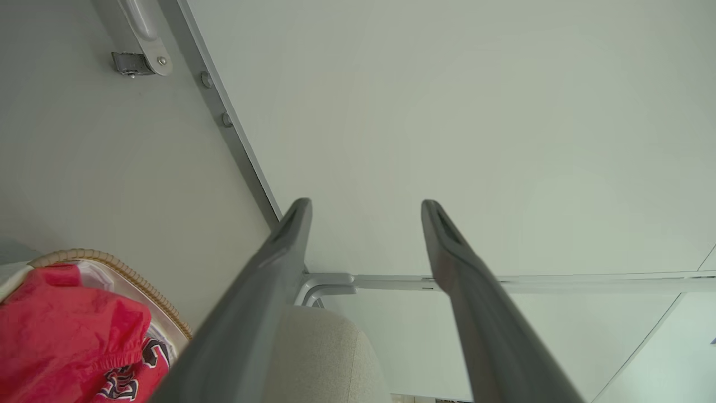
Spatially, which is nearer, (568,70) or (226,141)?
(568,70)

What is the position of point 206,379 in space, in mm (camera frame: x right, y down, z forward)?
(-29, 36, 50)

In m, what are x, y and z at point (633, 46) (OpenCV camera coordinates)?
(0.441, -0.232, 0.414)

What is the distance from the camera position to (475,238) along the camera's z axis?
72.2 cm

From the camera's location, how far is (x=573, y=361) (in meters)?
0.979

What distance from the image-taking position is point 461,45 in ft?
1.524

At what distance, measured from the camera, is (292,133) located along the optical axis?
628 millimetres

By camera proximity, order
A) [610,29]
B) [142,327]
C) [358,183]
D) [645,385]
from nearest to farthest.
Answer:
[142,327], [610,29], [358,183], [645,385]

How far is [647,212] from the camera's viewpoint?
0.579 m

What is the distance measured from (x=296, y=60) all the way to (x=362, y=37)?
13.5 cm

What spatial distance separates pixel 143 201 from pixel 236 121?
0.260m

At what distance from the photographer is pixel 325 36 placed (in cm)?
49.6

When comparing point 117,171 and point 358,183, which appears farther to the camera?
point 358,183

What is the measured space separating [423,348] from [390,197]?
30.82 inches

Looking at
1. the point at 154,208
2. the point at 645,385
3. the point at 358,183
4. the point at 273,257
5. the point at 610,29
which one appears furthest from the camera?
the point at 645,385

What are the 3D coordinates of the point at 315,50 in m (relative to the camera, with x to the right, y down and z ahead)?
(-0.082, -0.265, 0.513)

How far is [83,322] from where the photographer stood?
0.232m

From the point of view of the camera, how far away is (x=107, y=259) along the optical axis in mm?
288

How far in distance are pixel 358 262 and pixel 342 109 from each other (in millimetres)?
497

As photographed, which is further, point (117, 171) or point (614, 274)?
point (614, 274)

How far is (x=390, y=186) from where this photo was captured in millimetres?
671

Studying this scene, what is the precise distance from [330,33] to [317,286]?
795mm

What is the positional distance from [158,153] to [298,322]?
0.463m
